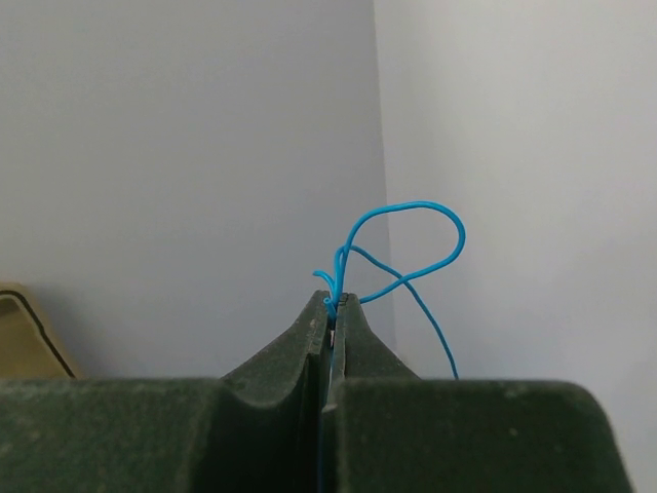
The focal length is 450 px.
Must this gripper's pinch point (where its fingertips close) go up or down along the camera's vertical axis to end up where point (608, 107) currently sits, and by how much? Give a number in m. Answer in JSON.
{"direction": "up", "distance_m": 0.116}

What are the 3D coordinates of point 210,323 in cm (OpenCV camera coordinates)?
(-17.3, 11.3, 66.9)

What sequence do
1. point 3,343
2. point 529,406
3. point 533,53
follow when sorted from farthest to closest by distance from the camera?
point 3,343, point 533,53, point 529,406

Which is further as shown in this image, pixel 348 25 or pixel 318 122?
pixel 318 122

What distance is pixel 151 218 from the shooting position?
556mm

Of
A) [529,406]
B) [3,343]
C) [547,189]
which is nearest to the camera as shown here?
[529,406]

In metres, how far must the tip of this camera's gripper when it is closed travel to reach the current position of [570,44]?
0.288

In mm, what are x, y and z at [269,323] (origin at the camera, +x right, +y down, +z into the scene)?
(-93, 121, 715)

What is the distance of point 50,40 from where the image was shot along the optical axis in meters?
0.439

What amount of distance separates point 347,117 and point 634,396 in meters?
0.445

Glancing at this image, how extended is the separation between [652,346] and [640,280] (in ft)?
0.186

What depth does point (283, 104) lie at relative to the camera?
0.552 m

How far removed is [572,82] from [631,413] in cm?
29.0

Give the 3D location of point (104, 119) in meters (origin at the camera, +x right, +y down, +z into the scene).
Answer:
(-0.239, -0.136, 0.486)

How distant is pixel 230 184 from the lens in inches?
22.60

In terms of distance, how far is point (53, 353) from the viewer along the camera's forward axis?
1.835ft

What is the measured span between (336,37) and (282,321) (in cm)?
42.7

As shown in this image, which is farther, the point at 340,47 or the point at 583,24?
the point at 340,47

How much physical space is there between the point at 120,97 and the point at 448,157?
1.183 ft

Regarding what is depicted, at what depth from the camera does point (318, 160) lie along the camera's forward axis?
606mm

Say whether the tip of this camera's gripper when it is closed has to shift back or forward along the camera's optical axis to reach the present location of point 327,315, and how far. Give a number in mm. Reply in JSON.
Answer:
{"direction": "back", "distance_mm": 30}

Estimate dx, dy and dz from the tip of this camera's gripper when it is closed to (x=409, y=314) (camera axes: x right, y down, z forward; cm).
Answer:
(13.7, 9.9, 61.1)

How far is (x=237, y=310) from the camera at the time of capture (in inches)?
26.66

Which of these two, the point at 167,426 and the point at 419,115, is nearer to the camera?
the point at 167,426

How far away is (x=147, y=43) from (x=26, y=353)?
1.345 ft

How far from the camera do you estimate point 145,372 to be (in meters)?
0.666

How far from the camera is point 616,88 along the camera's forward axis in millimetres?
289
